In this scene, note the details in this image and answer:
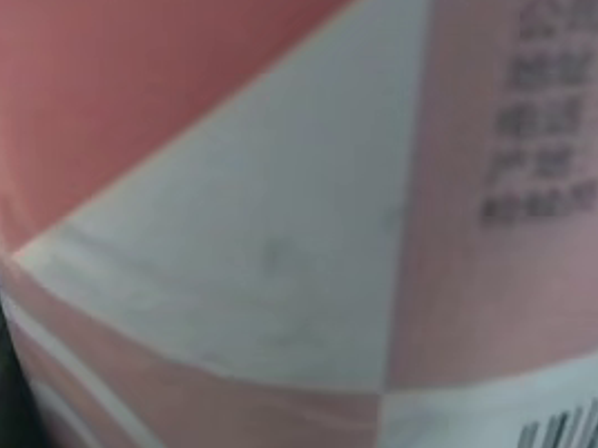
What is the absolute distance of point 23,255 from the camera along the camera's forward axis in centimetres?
5.4

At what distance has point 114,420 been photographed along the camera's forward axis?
5.7cm

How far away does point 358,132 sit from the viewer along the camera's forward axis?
0.04 meters

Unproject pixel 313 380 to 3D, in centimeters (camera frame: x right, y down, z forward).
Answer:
(0.1, 0.9, 5.1)

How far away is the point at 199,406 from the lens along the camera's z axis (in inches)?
2.10

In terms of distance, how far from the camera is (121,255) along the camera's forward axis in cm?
5.1

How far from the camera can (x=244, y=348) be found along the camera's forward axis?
5.1 cm

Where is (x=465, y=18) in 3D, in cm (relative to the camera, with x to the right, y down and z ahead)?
(0.8, -1.0, 4.2)

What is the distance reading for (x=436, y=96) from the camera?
44 mm

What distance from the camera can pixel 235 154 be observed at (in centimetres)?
4.6

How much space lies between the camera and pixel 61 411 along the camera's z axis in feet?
0.20

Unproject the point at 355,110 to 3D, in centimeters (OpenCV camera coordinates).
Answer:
(0.3, -0.6, 4.4)
